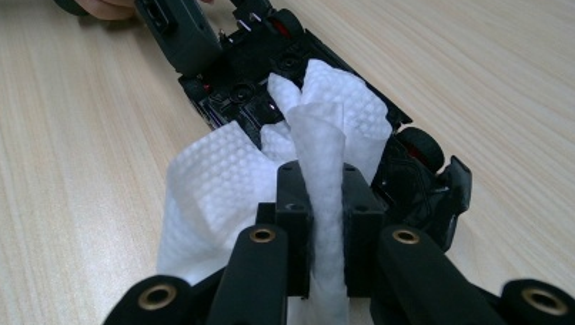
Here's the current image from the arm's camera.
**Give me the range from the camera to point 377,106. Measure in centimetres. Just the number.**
10.2

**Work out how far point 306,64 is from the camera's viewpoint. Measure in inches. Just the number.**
5.6

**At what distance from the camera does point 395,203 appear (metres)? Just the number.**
0.101

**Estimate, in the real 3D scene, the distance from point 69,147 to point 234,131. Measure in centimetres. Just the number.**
10.4

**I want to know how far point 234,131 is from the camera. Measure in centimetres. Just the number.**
10.6

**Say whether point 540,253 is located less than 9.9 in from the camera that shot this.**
Yes.

